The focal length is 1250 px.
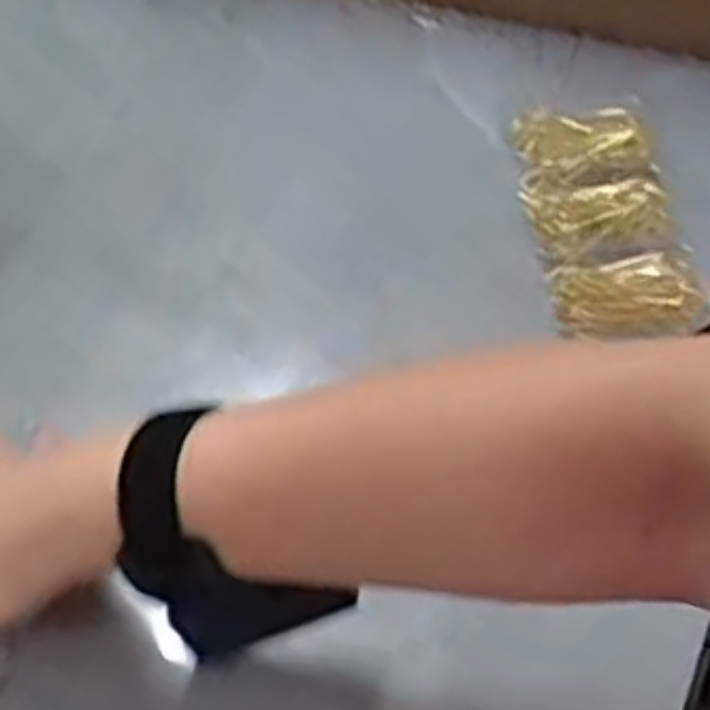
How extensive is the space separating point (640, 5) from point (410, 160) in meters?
0.217

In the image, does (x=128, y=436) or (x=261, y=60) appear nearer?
(x=128, y=436)

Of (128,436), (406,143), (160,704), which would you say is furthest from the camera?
(406,143)

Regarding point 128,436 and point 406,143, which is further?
point 406,143

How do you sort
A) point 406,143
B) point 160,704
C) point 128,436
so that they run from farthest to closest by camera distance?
point 406,143
point 160,704
point 128,436

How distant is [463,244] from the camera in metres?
0.680

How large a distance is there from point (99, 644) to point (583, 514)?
22.1cm

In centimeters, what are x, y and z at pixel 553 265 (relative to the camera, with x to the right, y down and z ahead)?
(10.2, -4.5, 64.8)

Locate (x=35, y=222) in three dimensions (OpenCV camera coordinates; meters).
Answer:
(-0.174, -0.071, 0.700)

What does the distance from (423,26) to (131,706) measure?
0.535 meters

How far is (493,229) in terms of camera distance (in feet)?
2.238

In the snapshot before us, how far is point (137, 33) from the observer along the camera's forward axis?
850 millimetres

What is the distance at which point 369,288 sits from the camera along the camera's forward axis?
2.155 ft

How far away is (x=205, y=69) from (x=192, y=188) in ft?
0.402

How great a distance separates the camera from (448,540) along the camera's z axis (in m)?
0.366

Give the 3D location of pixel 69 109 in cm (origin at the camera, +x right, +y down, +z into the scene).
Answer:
(-17.1, -14.5, 78.1)

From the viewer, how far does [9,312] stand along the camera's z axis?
63.9cm

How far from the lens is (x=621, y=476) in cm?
34.1

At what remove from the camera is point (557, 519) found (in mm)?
351

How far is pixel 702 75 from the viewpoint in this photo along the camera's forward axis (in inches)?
30.87

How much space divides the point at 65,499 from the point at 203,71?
1.523 ft

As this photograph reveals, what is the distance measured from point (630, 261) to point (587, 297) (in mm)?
33
